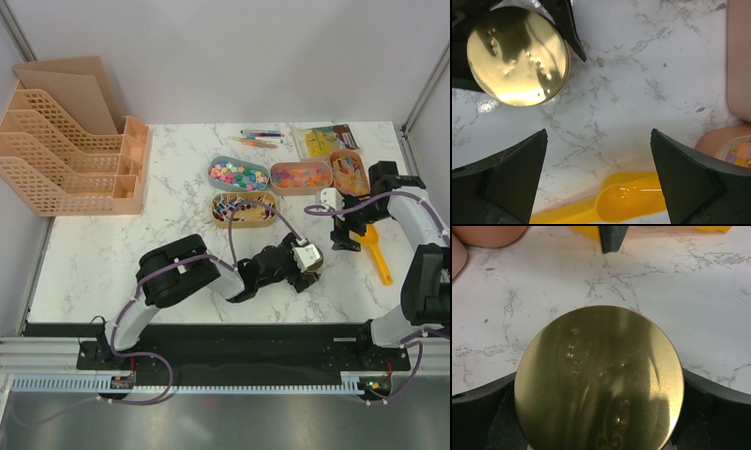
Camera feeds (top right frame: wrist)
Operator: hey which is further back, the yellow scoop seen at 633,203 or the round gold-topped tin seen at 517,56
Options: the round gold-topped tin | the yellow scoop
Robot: the yellow scoop
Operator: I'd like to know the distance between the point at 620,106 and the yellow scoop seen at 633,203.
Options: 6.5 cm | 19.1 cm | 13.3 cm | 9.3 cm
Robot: 13.3 cm
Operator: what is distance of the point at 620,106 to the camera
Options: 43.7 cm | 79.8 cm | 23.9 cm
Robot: 23.9 cm
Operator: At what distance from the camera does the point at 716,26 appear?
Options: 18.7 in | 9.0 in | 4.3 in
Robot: 9.0 in
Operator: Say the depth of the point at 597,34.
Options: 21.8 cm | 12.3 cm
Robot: 21.8 cm
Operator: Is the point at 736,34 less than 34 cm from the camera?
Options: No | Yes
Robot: Yes
